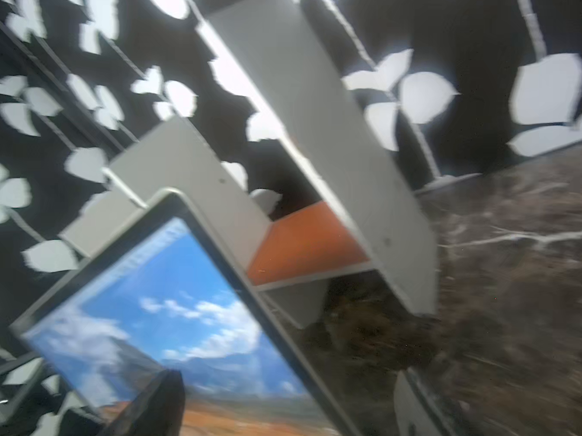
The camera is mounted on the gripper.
[request] How far away from the fingertips is the laptop?
[reply] Around 11.5 centimetres to the laptop.
